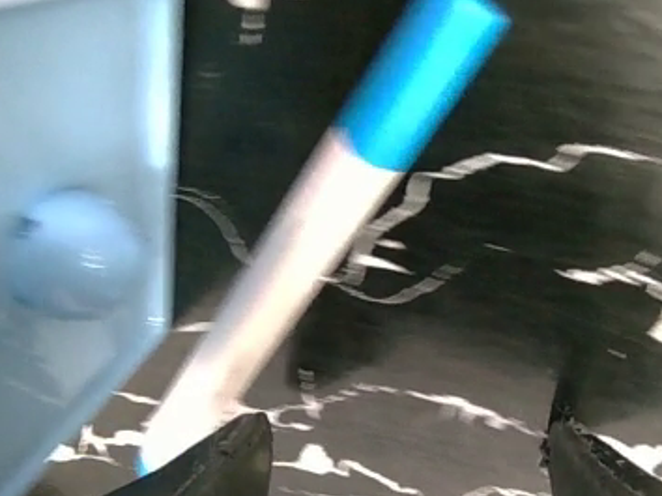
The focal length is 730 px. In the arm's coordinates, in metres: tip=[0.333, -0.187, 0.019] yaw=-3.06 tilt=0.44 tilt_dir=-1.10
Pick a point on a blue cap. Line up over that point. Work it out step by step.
Blue cap: at (423, 72)
Spot straight below the gripper: (418, 416)
Gap right in the picture ≈ 0.002 m
Gap up in the picture ≈ 0.071 m
Picture right, in the arm's axes = (cos(yaw), sin(yaw)) = (cos(-3.06), sin(-3.06)) = (-0.997, -0.082)
Picture up, in the arm's axes = (-sin(yaw), cos(yaw)) = (0.082, -0.997)
Move = gap right × picture right + gap up × picture up = 0.002 × (-0.997, -0.082) + 0.071 × (0.082, -0.997) = (0.004, -0.071) m
Goal = tip + move = (0.333, -0.187) + (0.004, -0.071) = (0.337, -0.258) m
Length of the move = √(0.004² + (-0.071)²) = 0.071 m
Lined up before the move (within 0.02 m)? 0.071 ≥ 0.02, so no
